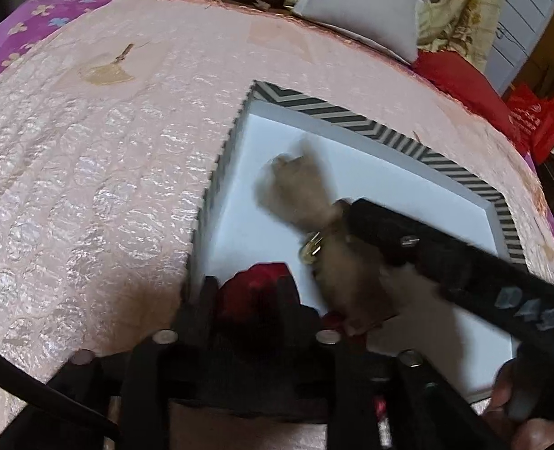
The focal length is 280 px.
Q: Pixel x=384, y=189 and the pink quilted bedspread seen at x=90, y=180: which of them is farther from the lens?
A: pixel x=384, y=189
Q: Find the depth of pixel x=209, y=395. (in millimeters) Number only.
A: 64
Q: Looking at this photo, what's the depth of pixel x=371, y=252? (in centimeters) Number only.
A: 14.2
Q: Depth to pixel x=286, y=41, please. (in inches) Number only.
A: 14.5
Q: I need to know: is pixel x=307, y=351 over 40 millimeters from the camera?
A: yes
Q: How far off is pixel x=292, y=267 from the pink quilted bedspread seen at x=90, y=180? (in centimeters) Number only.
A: 14.8
